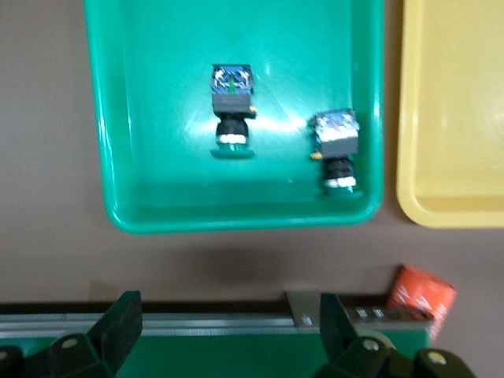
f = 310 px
Query: Determine whether the yellow tray located at (x=450, y=164) lies to the right or left of the gripper in image coordinates.
Result: Right.
Query: is the green tray located at (x=313, y=53) to the right of the robot's gripper? (yes/no)
Result: Yes.
Query: In screen terms, is the green tray located at (x=313, y=53) up or down from the yellow tray located at (x=450, y=164)?
Result: Up.
